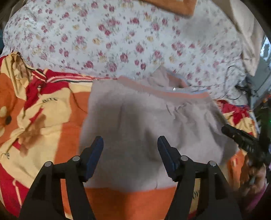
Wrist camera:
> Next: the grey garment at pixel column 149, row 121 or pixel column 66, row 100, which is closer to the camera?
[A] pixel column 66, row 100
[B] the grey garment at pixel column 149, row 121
B
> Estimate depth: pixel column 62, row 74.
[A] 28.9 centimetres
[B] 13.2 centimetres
A
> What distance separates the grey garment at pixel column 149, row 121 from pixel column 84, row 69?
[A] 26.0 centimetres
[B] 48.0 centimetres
A
